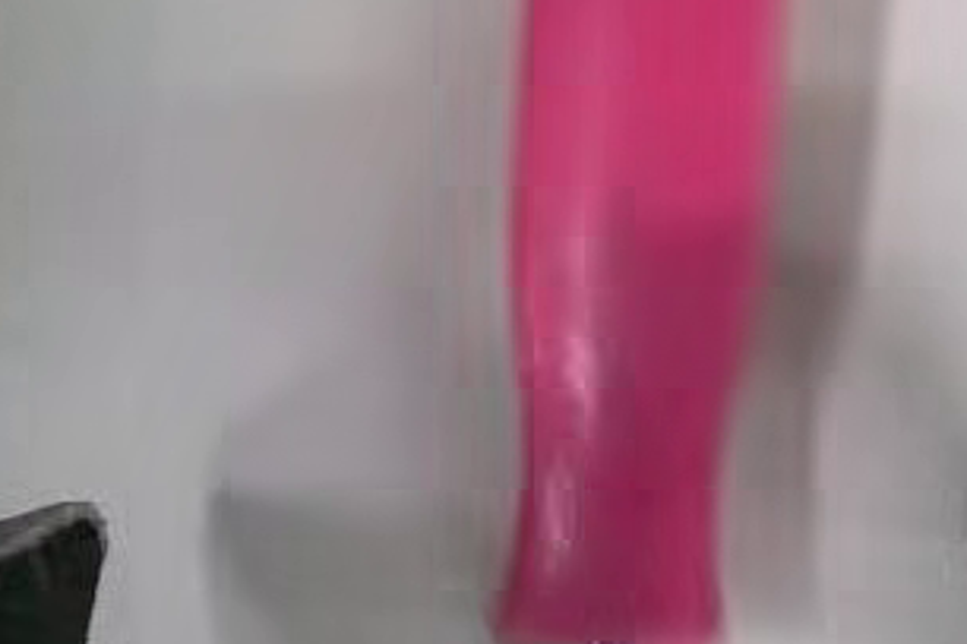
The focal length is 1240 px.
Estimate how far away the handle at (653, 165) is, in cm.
9.4
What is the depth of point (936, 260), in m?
0.10
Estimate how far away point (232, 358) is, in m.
0.11
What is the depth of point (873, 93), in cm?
10.3
